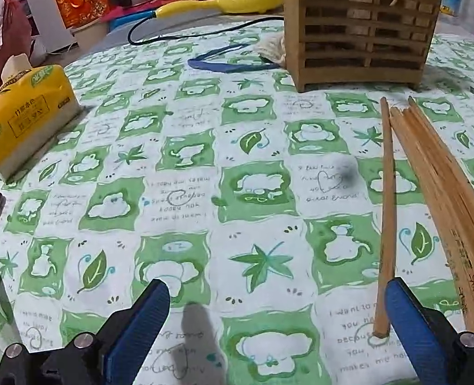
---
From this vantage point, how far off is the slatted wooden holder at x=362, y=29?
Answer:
21 centimetres
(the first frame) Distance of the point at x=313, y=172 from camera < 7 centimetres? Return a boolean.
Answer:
false
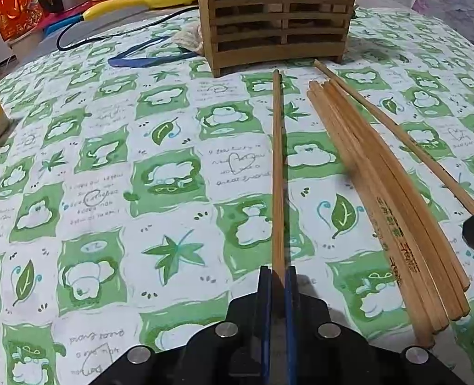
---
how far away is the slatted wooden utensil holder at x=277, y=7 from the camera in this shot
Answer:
21 centimetres
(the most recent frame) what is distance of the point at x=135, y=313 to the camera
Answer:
12 centimetres
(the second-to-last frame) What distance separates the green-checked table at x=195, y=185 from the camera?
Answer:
18 centimetres
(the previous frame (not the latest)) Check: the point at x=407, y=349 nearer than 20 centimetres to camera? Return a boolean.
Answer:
true
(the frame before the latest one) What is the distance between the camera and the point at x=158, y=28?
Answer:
49 centimetres
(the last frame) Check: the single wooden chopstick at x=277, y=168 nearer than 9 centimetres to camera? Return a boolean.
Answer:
false
